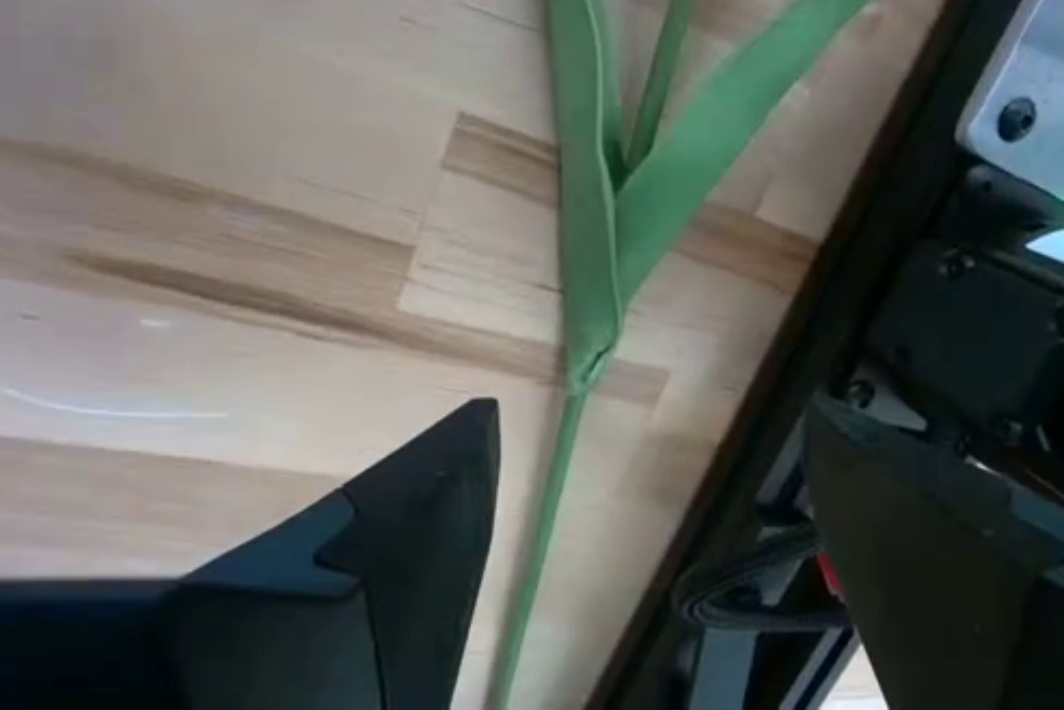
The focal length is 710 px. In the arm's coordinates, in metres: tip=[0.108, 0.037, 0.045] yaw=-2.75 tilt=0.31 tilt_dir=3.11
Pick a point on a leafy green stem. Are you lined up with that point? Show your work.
Leafy green stem: at (590, 301)
Where the gripper would land: (586, 295)
Error right in the image ≈ 0.001 m
Error up in the image ≈ -0.002 m
Image right, in the arm's axes = (cos(yaw), sin(yaw)) = (cos(-2.75), sin(-2.75)) = (-0.924, -0.382)
Image up, in the arm's axes = (-sin(yaw), cos(yaw)) = (0.382, -0.924)
Move = error right × image right + error up × image up = 0.001 × (-0.924, -0.382) + (-0.002) × (0.382, -0.924) = (-0.002, 0.001) m
Target = tip + move = (0.108, 0.037) + (-0.002, 0.001) = (0.106, 0.038) m
Distance to move = √((-0.002)² + 0.001²) = 0.002 m
Lined up (within 0.02 m)? 0.002 < 0.02, so yes
